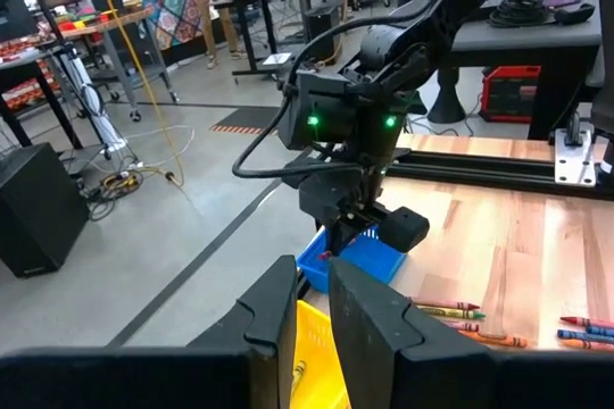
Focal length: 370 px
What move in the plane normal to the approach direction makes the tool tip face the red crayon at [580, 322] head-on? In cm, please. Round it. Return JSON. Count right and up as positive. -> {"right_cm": 32, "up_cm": -20}
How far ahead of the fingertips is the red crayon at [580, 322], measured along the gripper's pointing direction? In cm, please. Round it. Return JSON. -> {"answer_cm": 24}
